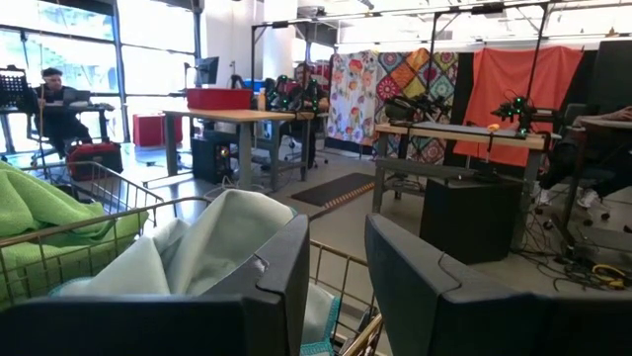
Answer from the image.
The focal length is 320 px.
[request] left or right of the jaws: the blue towels at (197, 246)
[reply] Left
[request] What's the z-distance of the blue towels at (197, 246) from the camera (cm)?
[reply] 25.5 centimeters
[request] Wrist camera view: which way, up or down, to aim the gripper at the blue towels at (197, 246)?
[reply] Down
